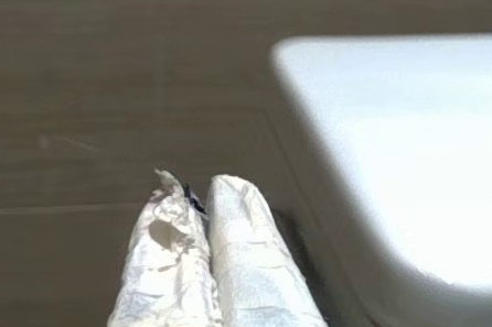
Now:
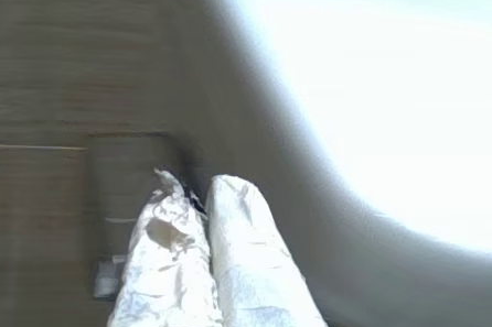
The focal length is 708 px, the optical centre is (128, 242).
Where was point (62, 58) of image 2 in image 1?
[183, 135]
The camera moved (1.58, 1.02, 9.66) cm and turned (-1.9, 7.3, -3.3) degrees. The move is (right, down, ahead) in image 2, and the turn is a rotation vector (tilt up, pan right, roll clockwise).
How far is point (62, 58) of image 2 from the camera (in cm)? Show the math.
Same point in image 1: (183, 135)
Lens distortion: small
Without the rotation = (183, 135) rotated by (1.9, -7.3, 3.3) degrees = (100, 112)
Parallax in y = 112 − 58 = 54 px
Pixels from centre = 112 − 242 = -130 px
Depth = (focal length × move down − pixels from centre × move ahead) ÷ parallax = (708 × 1.02 − (-130) × 9.66) ÷ 54 = (722.16 − (-1255.8)) ÷ 54 = 1977.96 ÷ 54 = 36.6 cm
